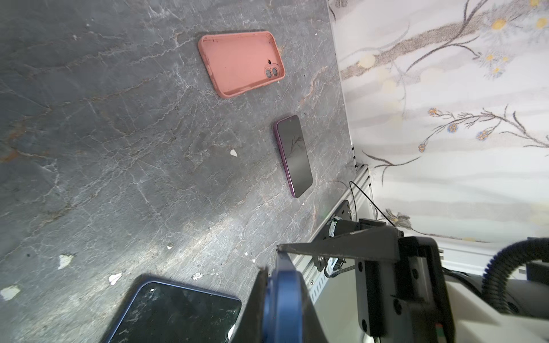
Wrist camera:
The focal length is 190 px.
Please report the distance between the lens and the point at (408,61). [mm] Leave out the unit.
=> 523
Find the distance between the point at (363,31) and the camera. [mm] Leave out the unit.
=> 557
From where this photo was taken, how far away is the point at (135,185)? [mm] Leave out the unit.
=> 196
